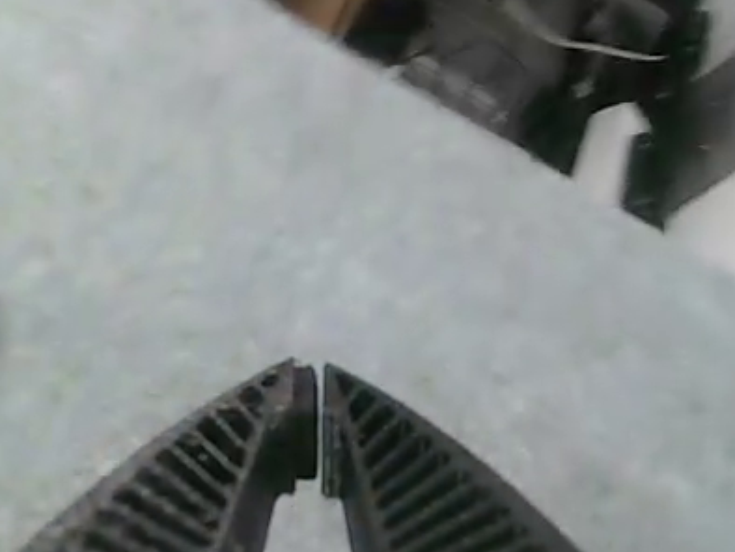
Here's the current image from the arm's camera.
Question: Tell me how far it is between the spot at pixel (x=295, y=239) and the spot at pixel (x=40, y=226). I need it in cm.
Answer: 11.9 cm

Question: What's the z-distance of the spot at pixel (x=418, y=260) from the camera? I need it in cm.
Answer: 44.0 cm

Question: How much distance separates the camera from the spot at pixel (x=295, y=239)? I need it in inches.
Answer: 16.7 in

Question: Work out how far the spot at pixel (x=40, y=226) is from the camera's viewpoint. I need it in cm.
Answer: 38.8 cm

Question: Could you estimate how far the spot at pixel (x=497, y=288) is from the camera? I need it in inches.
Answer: 17.6 in

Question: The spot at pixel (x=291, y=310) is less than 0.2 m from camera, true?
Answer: nope

